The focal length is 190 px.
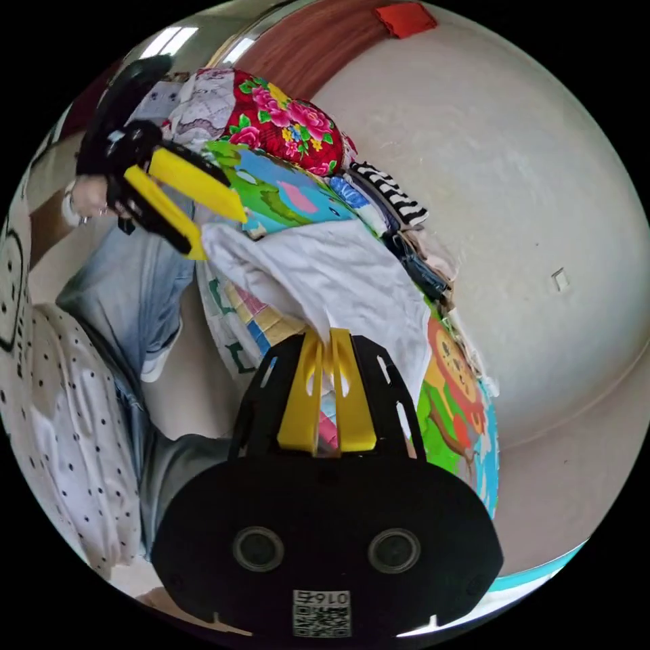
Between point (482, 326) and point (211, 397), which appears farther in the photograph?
point (482, 326)

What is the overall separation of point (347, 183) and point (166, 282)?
110.8 centimetres

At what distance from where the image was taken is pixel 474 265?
43.54 inches

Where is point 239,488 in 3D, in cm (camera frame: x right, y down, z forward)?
(-2.5, 4.5, 4.0)

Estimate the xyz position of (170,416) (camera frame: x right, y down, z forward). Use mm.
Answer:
(-723, 390, 652)

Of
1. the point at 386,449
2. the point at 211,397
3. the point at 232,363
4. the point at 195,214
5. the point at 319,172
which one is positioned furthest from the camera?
the point at 319,172

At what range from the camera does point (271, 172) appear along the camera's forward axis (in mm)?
578

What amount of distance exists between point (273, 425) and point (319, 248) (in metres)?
0.424

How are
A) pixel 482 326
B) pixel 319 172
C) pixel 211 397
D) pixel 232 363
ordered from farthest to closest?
1. pixel 482 326
2. pixel 319 172
3. pixel 211 397
4. pixel 232 363

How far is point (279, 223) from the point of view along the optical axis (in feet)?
1.403

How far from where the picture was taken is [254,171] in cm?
50.8

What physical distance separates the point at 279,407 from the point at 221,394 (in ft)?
3.190

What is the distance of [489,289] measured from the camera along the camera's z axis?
1.097 metres

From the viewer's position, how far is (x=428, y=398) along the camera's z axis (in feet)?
1.330

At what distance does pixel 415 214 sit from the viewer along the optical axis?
96.6cm

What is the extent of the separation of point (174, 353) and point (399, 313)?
40.37 inches

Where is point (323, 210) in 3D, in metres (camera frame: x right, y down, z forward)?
(-0.013, -0.489, 0.678)

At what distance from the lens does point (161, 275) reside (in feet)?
1.233

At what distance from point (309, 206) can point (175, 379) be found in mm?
974

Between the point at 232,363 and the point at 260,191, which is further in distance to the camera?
the point at 232,363

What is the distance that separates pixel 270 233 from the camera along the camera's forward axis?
37.6 cm

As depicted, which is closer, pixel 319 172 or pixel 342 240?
pixel 342 240

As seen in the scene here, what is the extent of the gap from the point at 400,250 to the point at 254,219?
32.61 inches
